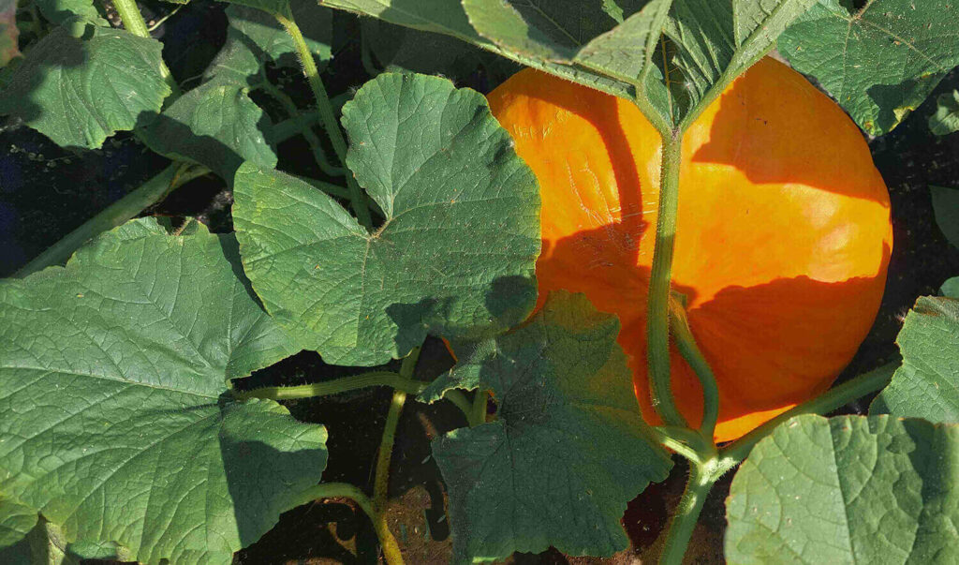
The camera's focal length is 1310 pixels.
I need to know if the orange pumpkin at pixel [730, 237] is closer than 20 inches to the camera. Write 1 for yes and 0 for no.
0
Report the depth value at the large green leaf at pixel [420, 234]. Give it in inches. Number only.
35.3
How far would I have to move to get from the orange pumpkin at pixel [730, 237] to the large green leaf at pixel [420, 234] in a straight line? Give it in inches. Number only.
9.2
Say the depth of the point at [582, 236]. Give it in inches. Number only.
38.1
Which is at a greater distance from the camera, the point at [621, 207] or the point at [184, 21]?
point at [184, 21]
Please estimate how far the green vine stem at pixel [664, 284] lies from the point at [621, 207]. Give it in inches. Number only.
2.7
What is the direct line distance between the point at [693, 236] and the point at [184, 21]? Give it in inches. Number only.
20.9
